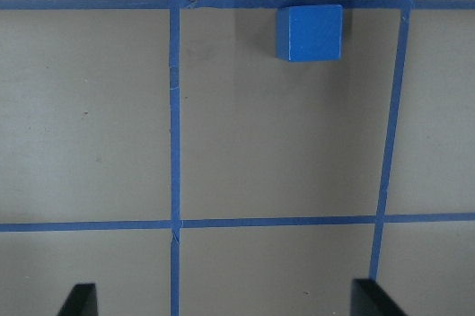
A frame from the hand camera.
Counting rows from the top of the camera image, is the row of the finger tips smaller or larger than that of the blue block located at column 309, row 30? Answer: Larger.
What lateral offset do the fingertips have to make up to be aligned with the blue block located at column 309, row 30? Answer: Right: 9.6 centimetres.
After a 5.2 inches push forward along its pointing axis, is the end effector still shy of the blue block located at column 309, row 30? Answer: Yes.
